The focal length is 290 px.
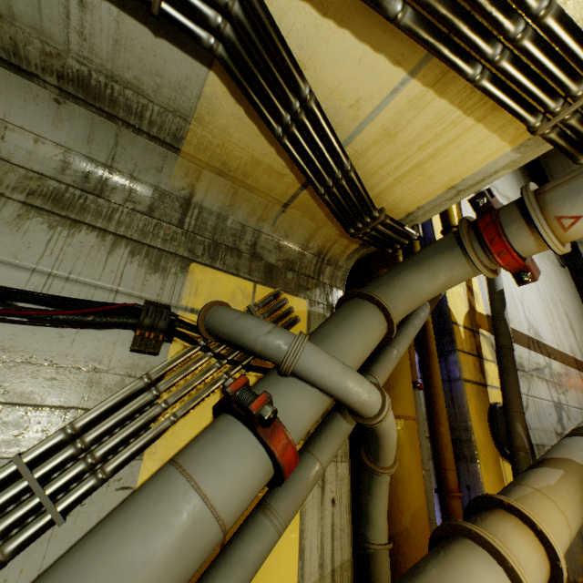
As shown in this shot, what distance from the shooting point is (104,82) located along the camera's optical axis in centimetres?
196

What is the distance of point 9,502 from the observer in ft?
4.99

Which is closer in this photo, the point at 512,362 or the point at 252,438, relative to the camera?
the point at 252,438

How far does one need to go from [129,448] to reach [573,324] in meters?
12.1

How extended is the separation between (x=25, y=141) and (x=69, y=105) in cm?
44

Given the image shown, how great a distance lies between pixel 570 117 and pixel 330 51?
5.16 ft

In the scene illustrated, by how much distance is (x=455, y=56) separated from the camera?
5.22ft

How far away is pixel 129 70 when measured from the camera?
1.88m

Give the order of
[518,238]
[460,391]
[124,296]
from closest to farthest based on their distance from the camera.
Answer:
[124,296]
[518,238]
[460,391]

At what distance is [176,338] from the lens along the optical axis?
2.28 metres

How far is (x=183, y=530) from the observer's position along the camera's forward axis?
4.44 ft

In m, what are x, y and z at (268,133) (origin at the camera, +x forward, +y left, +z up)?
(2.22, 0.18, 1.21)

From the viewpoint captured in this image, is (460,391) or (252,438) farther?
(460,391)

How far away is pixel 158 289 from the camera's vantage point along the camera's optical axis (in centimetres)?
239

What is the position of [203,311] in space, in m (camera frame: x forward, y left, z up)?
(2.23, 0.67, -0.16)

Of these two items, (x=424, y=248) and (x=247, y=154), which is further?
(x=424, y=248)

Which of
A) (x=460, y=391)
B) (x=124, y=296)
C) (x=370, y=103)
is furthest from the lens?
(x=460, y=391)

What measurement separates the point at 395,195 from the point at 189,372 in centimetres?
237

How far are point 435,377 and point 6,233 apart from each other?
486 centimetres

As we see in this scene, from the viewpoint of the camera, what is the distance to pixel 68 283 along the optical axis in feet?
6.75

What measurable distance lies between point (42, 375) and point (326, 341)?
1.90 meters

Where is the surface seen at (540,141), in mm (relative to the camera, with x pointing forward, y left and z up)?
(2160, -1846, 1110)

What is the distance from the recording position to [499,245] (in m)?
2.43
